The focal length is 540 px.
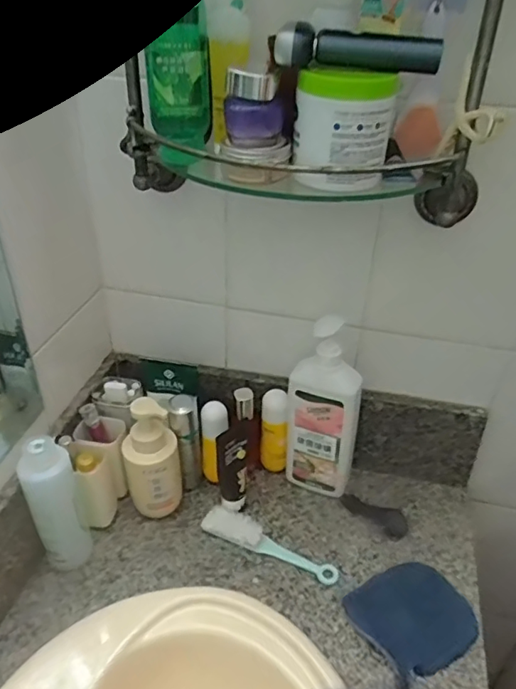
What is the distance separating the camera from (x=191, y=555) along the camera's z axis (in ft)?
2.48

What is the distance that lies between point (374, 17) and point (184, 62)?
18.5 centimetres

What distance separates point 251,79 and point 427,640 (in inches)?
25.61

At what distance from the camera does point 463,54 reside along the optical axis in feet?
1.65

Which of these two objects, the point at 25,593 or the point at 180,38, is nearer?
the point at 180,38

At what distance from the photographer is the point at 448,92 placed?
20.60 inches

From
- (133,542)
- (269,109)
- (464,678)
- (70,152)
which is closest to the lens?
(269,109)

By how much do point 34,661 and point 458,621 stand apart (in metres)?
0.51

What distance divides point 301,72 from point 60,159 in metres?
0.36

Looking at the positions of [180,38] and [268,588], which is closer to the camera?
[180,38]

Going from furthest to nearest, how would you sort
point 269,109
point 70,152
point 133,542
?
1. point 133,542
2. point 70,152
3. point 269,109

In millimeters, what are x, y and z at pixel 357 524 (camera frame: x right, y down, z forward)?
(147, 263, 792)

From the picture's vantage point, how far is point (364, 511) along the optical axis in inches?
31.42

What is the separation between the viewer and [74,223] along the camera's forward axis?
28.92 inches

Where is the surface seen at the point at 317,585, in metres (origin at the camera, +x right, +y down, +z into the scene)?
(0.079, 0.321, 0.719)

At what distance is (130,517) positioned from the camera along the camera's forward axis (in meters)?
0.80

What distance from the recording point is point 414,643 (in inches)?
25.44

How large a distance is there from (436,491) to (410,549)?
12.6cm

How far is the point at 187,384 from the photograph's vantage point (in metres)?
0.79

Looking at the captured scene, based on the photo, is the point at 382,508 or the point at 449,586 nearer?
the point at 449,586

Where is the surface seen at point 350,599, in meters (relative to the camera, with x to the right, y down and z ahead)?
(0.120, 0.329, 0.697)

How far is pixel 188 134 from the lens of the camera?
1.806 feet

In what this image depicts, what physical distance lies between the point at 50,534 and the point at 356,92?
2.027ft
